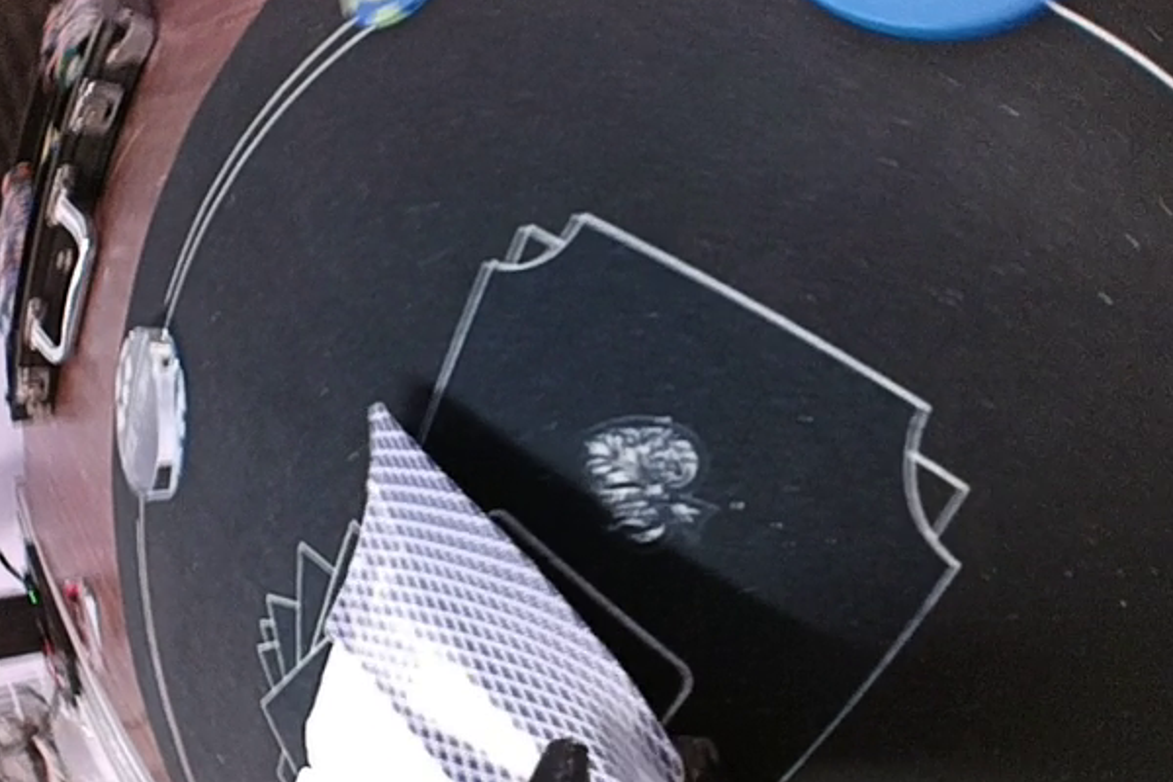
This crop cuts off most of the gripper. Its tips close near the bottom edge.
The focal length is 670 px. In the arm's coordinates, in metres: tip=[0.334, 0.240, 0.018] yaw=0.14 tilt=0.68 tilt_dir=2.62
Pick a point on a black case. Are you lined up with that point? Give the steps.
Black case: pixel (73, 122)
Spot straight below the gripper: (631, 765)
Gap right in the picture ≈ -0.305 m
Gap up in the picture ≈ 0.205 m
Picture right, in the arm's axes = (cos(yaw), sin(yaw)) = (cos(0.14), sin(0.14)) = (0.990, 0.140)
Picture up, in the arm's axes = (-sin(yaw), cos(yaw)) = (-0.140, 0.990)
Move = gap right × picture right + gap up × picture up = -0.305 × (0.990, 0.140) + 0.205 × (-0.140, 0.990) = (-0.331, 0.160) m
Goal = tip + move = (0.334, 0.240) + (-0.331, 0.160) = (0.003, 0.400) m
Distance to move = √((-0.331)² + 0.160²) = 0.368 m
Lined up (within 0.02 m)? 0.368 ≥ 0.02, so no
